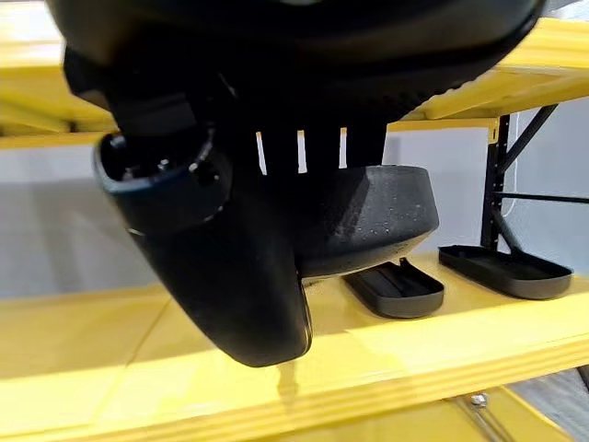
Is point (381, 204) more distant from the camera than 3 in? yep
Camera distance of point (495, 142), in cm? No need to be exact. 67 cm
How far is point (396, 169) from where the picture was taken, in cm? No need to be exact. 10 cm
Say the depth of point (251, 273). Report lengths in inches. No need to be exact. 3 in
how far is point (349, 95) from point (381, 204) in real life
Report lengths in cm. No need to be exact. 4 cm
